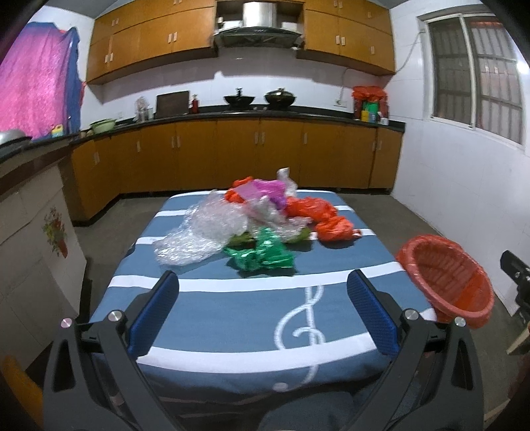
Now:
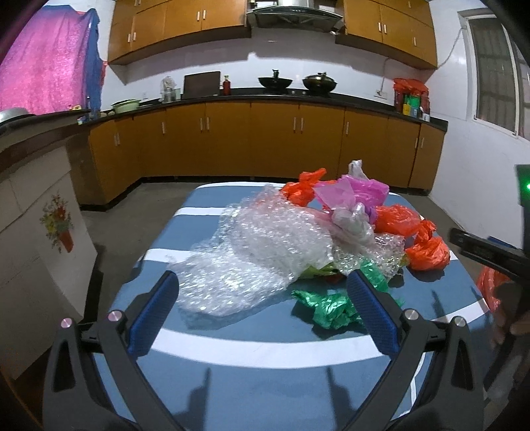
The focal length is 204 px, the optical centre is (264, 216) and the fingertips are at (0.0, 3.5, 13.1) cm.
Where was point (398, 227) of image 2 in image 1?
[308, 212]
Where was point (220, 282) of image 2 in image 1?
[183, 248]
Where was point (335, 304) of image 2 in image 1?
[245, 252]
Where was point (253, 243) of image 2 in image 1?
[203, 225]
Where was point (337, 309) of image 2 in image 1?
[248, 255]
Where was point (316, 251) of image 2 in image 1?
[237, 225]
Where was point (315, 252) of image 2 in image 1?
[236, 225]
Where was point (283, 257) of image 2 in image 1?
[219, 230]
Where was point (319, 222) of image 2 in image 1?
[244, 210]
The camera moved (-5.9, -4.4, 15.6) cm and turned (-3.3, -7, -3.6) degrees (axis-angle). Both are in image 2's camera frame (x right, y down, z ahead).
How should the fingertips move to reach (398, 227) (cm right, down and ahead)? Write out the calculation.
Match in image 1: (308, 212)
Lens distortion: too large to triangulate
Estimated depth: about 26.9 cm
Right of the camera: about 21.1 cm
Down from the camera: about 1.7 cm
From the fingertips = (right, down, depth) - fingertips = (21.1, 1.7, 26.9) - (0.0, 3.5, 13.1) = (21.1, -1.8, 13.8) cm
Would closing now pinch that exact spot? no
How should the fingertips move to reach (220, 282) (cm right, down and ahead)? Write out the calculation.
Match in image 1: (183, 248)
Lens distortion: small
Corrected for the turn = (183, 248) rotated by (3.3, 7, 3.6) degrees = (210, 231)
Parallax in y = 231 - 282 = -51 px
Pixels from centre = 231 - 216 = 15 px
Depth = (focal length * move down - pixels from centre * move ahead) / parallax = (204 * (-4.4) - 15 * 15.6) / (-51) = (-897.6 - 234) / (-51) = -1131.6 / (-51) = 22.2 cm
Right of the camera: about -5.1 cm
Down from the camera: about 7.6 cm
From the fingertips = (right, down, depth) - fingertips = (-5.1, 7.6, 22.2) - (0.0, 3.5, 13.1) = (-5.1, 4.1, 9.1) cm
Would closing now pinch that exact spot? no
